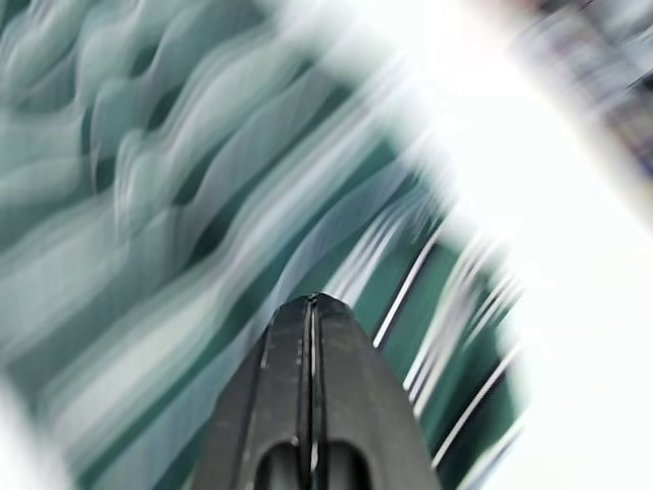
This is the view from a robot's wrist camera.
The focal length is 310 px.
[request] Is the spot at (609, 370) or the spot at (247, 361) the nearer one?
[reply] spot at (247, 361)
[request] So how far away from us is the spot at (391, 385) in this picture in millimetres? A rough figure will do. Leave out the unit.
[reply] 60
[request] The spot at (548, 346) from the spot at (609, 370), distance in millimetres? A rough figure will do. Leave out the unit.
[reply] 50
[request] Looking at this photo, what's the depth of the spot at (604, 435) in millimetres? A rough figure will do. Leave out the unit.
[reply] 175
